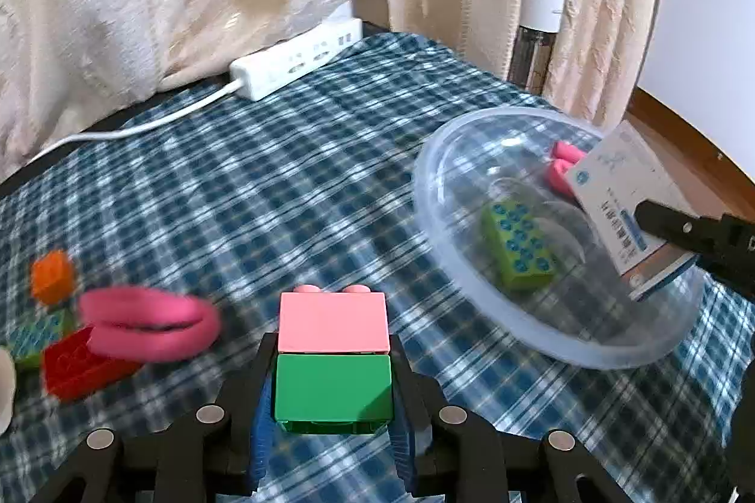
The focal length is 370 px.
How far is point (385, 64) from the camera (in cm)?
40.1
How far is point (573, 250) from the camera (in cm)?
21.5
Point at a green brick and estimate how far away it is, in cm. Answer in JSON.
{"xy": [322, 395], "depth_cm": 9.7}
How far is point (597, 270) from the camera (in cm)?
20.4
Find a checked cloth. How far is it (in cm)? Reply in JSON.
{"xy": [242, 202], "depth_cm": 26.9}
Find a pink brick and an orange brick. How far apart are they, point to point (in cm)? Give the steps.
Pink brick: at (315, 321), depth ≈ 10.9 cm
Orange brick: at (51, 275), depth ≈ 21.7 cm
Gap across the image ≈ 20.0 cm
Depth gap = 21.7 - 10.9 = 10.8 cm
Distance = sqrt(gap across the image^2 + depth gap^2) = sqrt(20.0^2 + 10.8^2) = 22.7 cm
